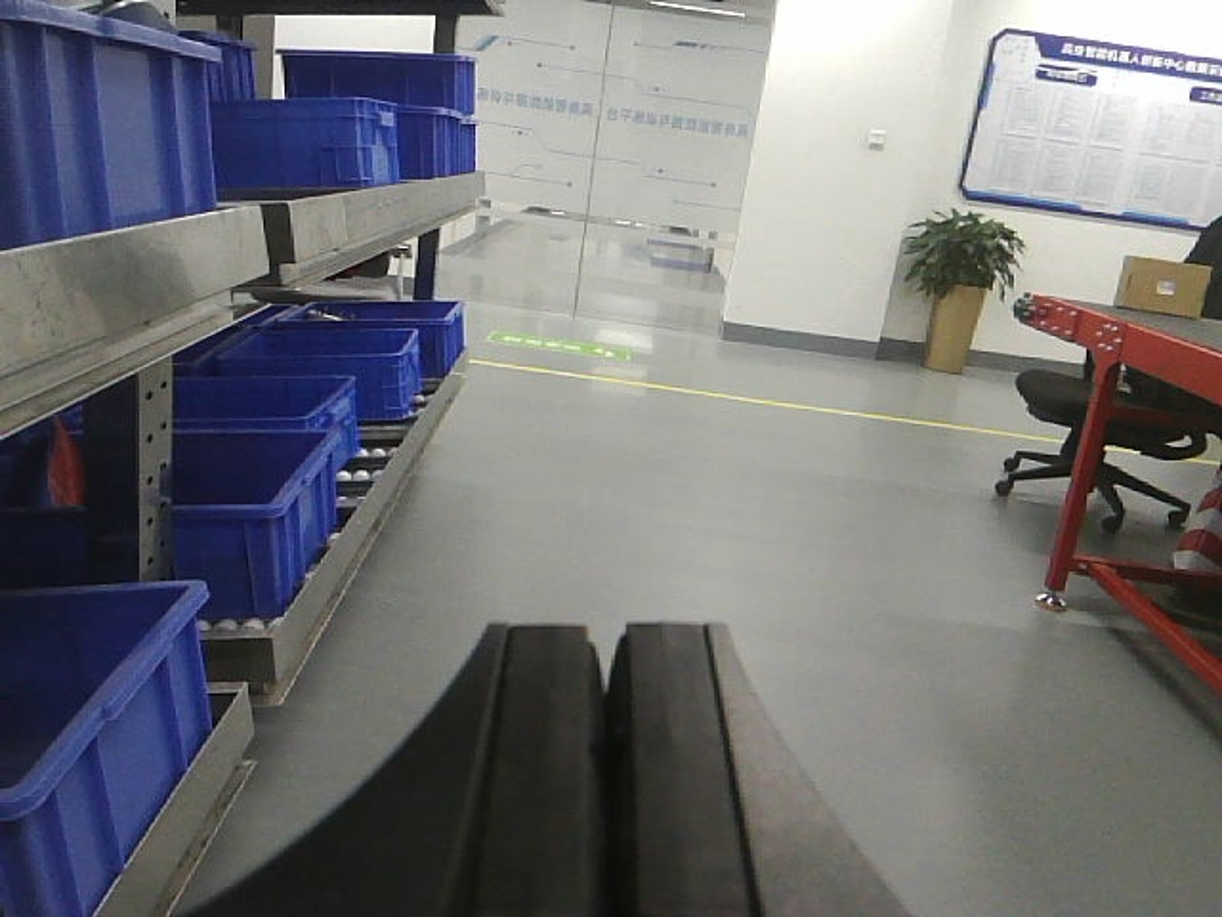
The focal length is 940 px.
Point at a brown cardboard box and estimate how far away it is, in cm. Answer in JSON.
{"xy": [1156, 285], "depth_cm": 267.0}
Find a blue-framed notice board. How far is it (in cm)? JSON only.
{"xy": [1100, 128], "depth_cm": 535.7}
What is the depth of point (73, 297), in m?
0.627
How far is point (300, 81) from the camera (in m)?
2.397
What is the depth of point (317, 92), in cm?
240.8
